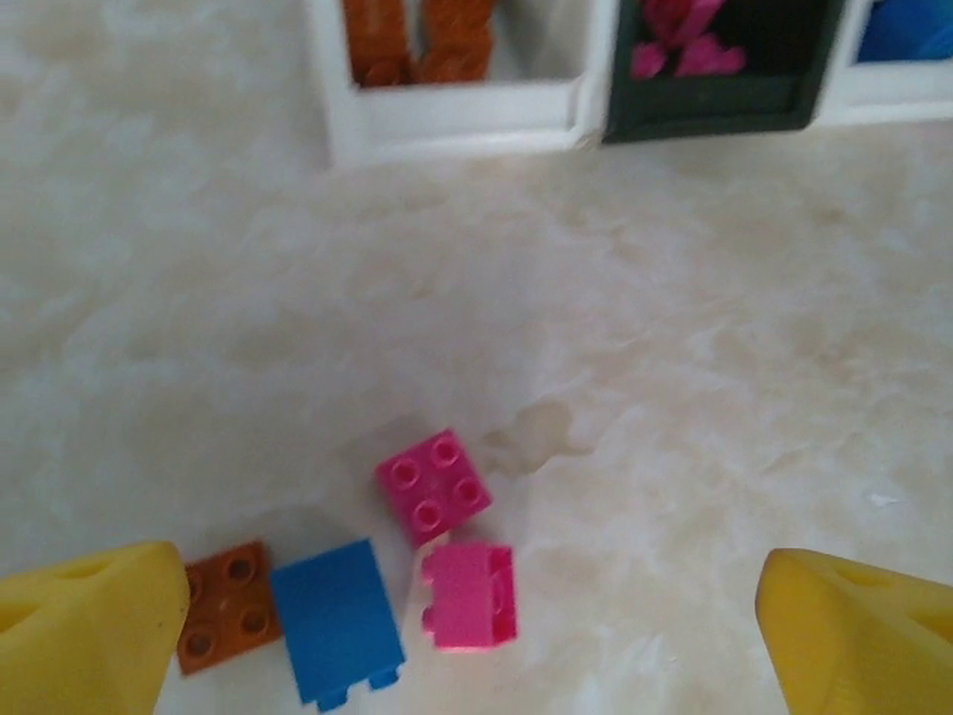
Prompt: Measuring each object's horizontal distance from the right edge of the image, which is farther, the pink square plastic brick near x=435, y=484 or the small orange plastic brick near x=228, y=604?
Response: the small orange plastic brick

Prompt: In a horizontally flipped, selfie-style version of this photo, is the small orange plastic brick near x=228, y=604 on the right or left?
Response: right

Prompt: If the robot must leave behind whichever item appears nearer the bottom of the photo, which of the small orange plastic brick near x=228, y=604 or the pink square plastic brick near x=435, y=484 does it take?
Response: the pink square plastic brick

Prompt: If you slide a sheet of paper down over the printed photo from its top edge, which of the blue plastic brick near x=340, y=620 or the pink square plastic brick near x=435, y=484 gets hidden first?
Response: the pink square plastic brick

